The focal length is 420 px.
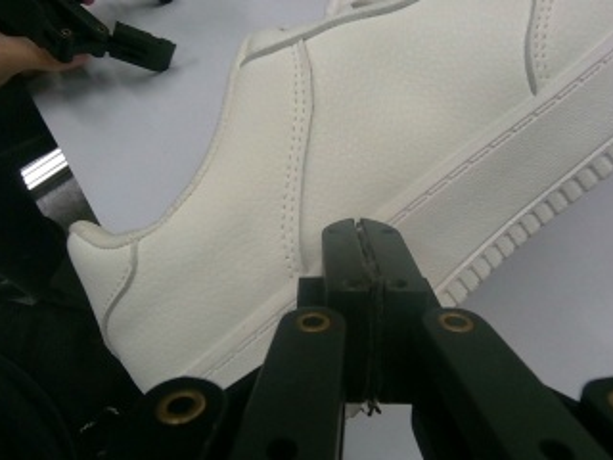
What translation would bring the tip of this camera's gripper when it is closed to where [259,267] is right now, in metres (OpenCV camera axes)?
(-0.028, 0.006, 0.024)

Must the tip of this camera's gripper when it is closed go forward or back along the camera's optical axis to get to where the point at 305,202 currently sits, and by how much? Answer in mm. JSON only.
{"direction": "forward", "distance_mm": 26}

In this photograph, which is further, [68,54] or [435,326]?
[68,54]

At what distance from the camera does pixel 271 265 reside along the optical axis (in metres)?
0.135

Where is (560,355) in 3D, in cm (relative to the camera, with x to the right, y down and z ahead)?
(10.6, 5.3, 16.9)

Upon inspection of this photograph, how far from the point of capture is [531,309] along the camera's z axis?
0.591 ft

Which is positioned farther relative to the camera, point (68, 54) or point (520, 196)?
point (68, 54)

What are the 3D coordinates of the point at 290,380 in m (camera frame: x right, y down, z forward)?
(-0.002, 0.021, 0.059)

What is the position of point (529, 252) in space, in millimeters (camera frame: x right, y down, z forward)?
(105, 10, 192)

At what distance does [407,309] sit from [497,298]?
5.03 inches

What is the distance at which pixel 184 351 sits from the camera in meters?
0.139

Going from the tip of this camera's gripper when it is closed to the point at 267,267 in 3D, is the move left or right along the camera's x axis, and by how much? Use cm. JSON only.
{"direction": "left", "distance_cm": 2.5}

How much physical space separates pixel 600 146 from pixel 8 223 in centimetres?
47.3

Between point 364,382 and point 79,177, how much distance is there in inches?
10.11

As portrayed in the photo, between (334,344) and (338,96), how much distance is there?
0.103 metres

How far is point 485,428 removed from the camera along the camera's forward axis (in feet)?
0.161

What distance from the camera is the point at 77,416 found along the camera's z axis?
250 millimetres

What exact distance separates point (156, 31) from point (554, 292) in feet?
1.089

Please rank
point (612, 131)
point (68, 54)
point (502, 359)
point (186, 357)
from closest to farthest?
point (502, 359) < point (612, 131) < point (186, 357) < point (68, 54)

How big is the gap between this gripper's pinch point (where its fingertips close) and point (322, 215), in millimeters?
29

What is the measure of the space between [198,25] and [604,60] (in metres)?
0.291

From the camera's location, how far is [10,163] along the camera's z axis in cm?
35.8

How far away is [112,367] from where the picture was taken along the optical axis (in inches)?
10.86

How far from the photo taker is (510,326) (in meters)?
0.179

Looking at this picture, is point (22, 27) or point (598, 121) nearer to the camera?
point (598, 121)

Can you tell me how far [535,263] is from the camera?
18.9 centimetres

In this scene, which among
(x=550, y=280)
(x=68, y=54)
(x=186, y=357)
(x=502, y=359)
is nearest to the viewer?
(x=502, y=359)
